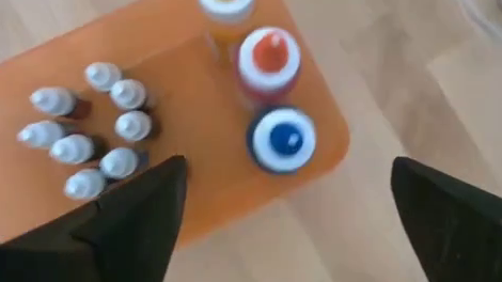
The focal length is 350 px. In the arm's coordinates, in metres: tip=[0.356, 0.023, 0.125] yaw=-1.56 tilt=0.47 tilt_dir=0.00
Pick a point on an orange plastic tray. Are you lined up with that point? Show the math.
Orange plastic tray: at (17, 82)
Spot straight below the gripper: (286, 173)
Gap right in the picture ≈ -0.181 m
Gap up in the picture ≈ 0.058 m
Picture right, in the arm's axes = (cos(yaw), sin(yaw)) = (cos(-1.56), sin(-1.56)) = (0.011, -1.000)
Picture up, in the arm's axes = (-sin(yaw), cos(yaw)) = (1.000, 0.011)
Move = gap right · picture right + gap up · picture up = -0.181 · (0.011, -1.000) + 0.058 · (1.000, 0.011) = (0.056, 0.182) m
New position = tip + move = (0.356, 0.023) + (0.056, 0.182) = (0.412, 0.205) m
Length of the move = √(0.056² + 0.182²) = 0.190 m
Lined up (within 0.02 m)? 0.190 ≥ 0.02, so no
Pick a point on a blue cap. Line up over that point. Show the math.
Blue cap: at (285, 139)
Spot straight below the gripper: (286, 173)
Gap right in the picture ≈ 0.000 m
Gap up in the picture ≈ 0.015 m
Picture right, in the arm's axes = (cos(yaw), sin(yaw)) = (cos(-1.56), sin(-1.56)) = (0.011, -1.000)
Picture up, in the arm's axes = (-sin(yaw), cos(yaw)) = (1.000, 0.011)
Move = gap right · picture right + gap up · picture up = 0.000 · (0.011, -1.000) + 0.015 · (1.000, 0.011) = (0.015, 0.000) m
New position = tip + move = (0.356, 0.023) + (0.015, 0.000) = (0.371, 0.023) m
Length of the move = √(0.015² + 0.000²) = 0.015 m
Lined up before moving (within 0.02 m)? 0.015 < 0.02, so yes
